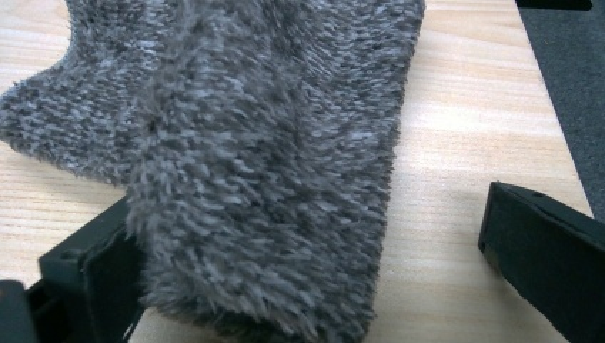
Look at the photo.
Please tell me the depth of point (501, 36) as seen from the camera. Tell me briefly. I'd say 13.9 cm.
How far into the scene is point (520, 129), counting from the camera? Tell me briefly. 11.6 cm, roughly.
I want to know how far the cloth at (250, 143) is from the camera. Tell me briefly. I'd say 6.2 cm.
